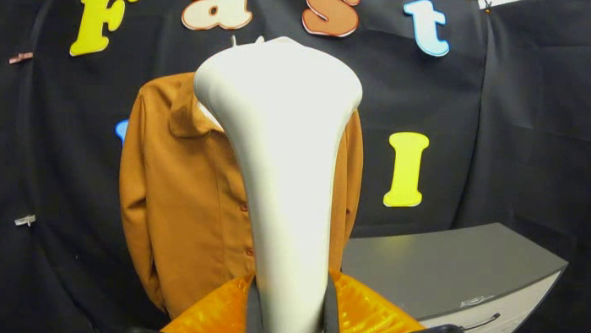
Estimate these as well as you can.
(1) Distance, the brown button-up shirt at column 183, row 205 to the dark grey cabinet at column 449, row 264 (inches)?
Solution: It comes to 20.9 inches.
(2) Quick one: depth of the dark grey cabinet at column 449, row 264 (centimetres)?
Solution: It's 47.2 centimetres away.
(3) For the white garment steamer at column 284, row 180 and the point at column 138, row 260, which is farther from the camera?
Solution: I'd go with the point at column 138, row 260.
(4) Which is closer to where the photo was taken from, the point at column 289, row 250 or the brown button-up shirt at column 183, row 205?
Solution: That's the point at column 289, row 250.
